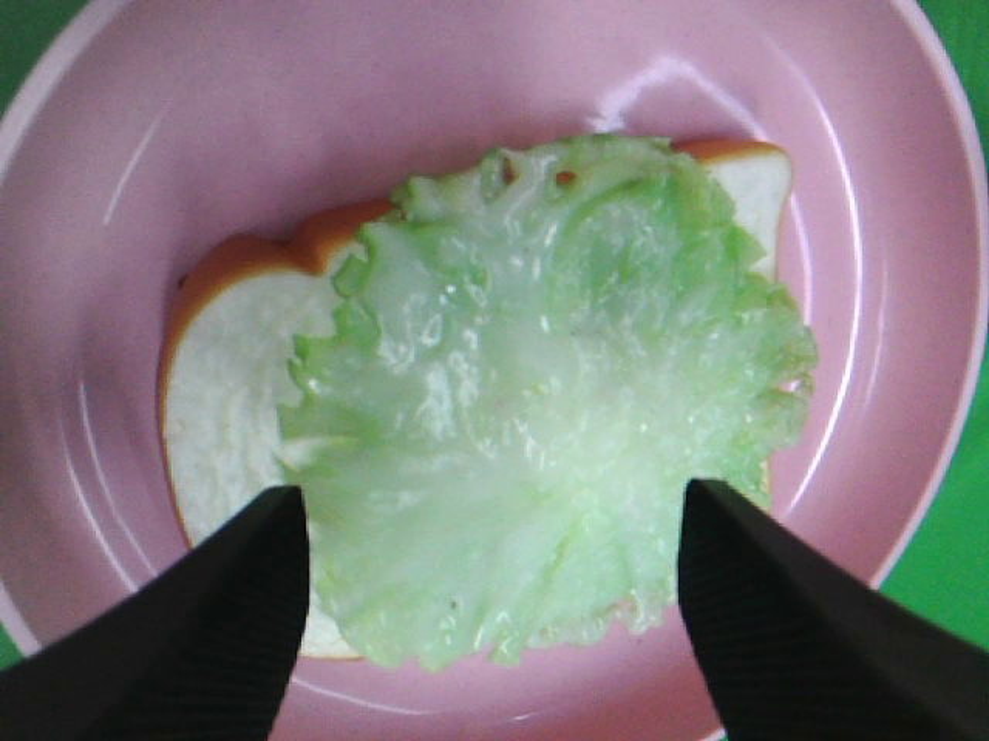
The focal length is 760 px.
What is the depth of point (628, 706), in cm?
20.0
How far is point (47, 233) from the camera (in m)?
0.124
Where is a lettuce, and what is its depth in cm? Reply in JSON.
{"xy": [558, 346], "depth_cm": 15.1}
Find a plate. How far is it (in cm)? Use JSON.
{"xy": [180, 124], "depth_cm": 13.0}
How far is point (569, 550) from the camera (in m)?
0.167
